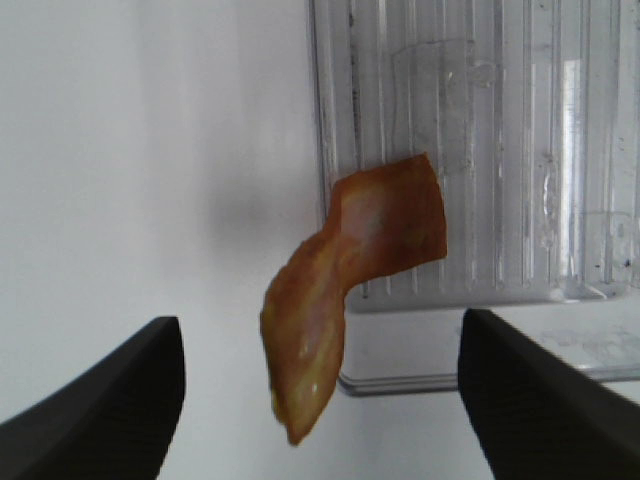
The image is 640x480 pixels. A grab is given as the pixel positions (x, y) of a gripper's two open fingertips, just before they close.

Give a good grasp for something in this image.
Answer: [[231, 313], [376, 310]]

